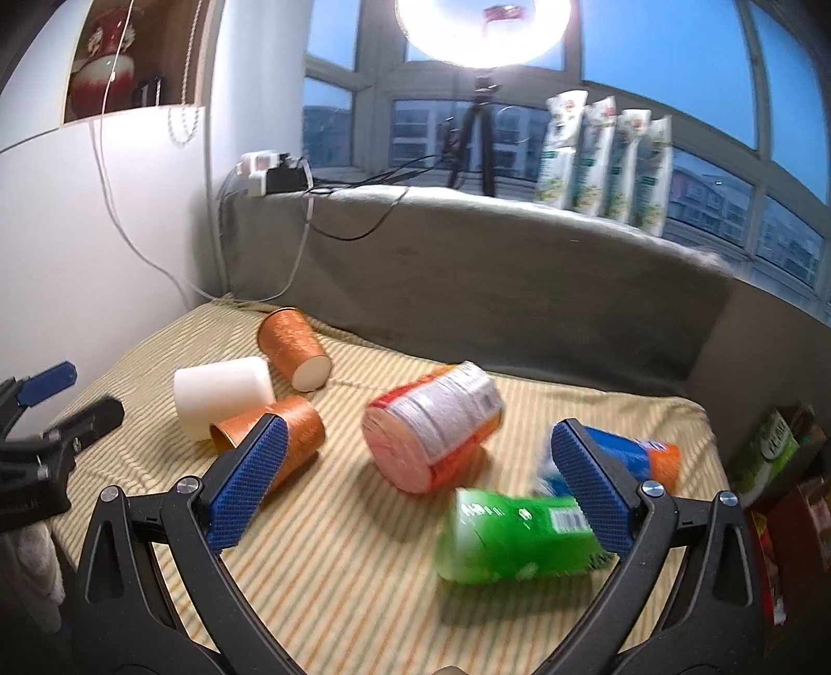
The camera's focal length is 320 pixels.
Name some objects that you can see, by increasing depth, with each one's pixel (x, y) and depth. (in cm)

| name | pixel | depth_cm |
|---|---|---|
| green plastic bottle | [485, 537] | 15.0 |
| white cylinder | [204, 395] | 23.5 |
| orange paper cup | [306, 429] | 24.0 |
| orange paper cup | [285, 335] | 33.3 |
| white and green pouch | [632, 124] | 37.6 |
| black tripod | [484, 90] | 38.6 |
| white and green pouch | [655, 167] | 39.0 |
| white and green pouch | [600, 118] | 40.4 |
| white and green pouch | [560, 147] | 43.9 |

